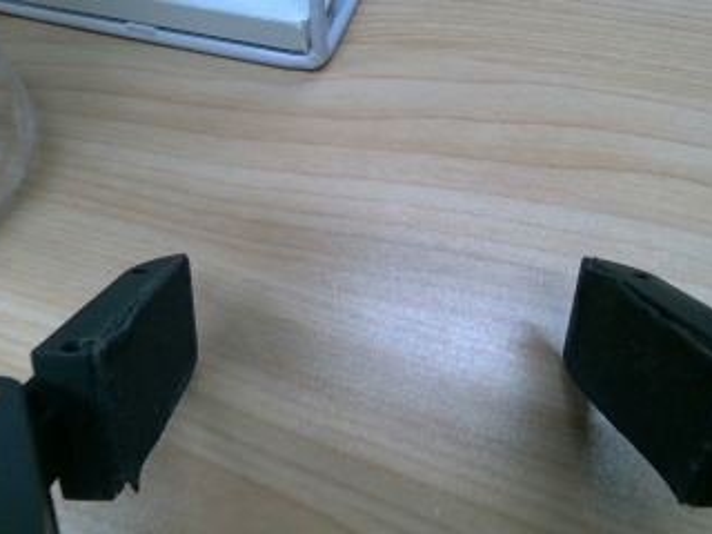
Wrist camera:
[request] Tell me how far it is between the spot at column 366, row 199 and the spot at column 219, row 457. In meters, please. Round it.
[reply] It's about 0.07 m.
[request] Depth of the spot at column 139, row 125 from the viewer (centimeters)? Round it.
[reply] Estimated at 13 cm.
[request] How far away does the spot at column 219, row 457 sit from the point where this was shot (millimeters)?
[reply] Maybe 94 mm.
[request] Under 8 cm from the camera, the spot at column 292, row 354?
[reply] no
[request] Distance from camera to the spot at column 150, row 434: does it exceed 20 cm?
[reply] no
